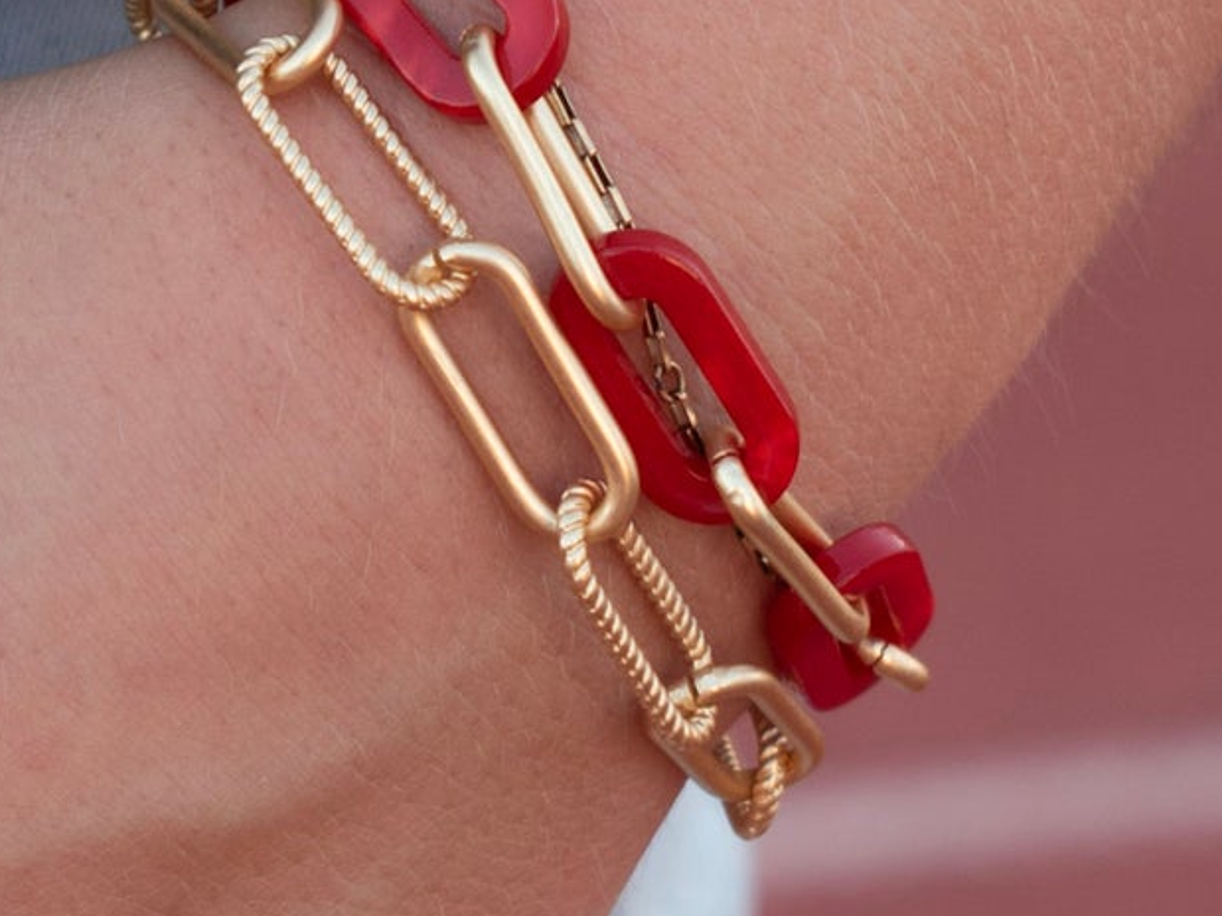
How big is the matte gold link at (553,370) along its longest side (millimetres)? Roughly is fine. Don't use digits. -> Nineteen millimetres.
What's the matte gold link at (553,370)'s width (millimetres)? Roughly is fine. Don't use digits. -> Eight millimetres.
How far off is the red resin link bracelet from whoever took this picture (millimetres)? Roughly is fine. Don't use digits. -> Two hundred forty millimetres.
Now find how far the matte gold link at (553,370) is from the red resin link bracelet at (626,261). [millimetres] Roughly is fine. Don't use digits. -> Seven millimetres.
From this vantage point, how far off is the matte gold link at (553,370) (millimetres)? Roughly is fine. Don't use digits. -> Two hundred forty millimetres.
